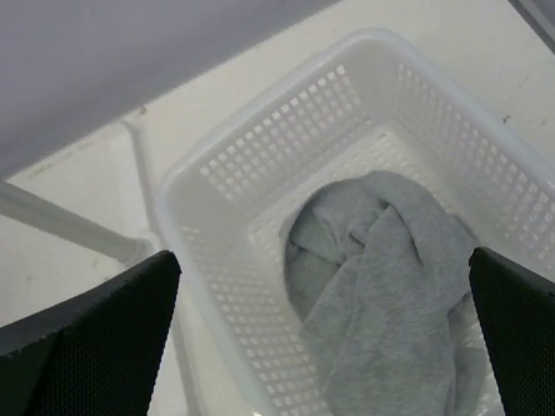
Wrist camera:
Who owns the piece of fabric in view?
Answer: Can't tell from the photo.
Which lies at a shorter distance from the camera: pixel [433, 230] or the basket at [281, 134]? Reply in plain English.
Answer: The nearer one is pixel [433, 230].
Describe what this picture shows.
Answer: A crumpled grey cloth lies in a white plastic basket with perforated sides on a pale surface, with a white pole to the left and dark gripper fingers at the lower edges.
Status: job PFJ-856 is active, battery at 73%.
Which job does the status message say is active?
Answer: The active job is PFJ-856.
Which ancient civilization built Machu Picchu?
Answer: The Inca
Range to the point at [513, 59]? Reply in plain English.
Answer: It's roughly 19.0 inches from the lens.
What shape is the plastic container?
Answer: It is roughly rectangular with rounded corners.
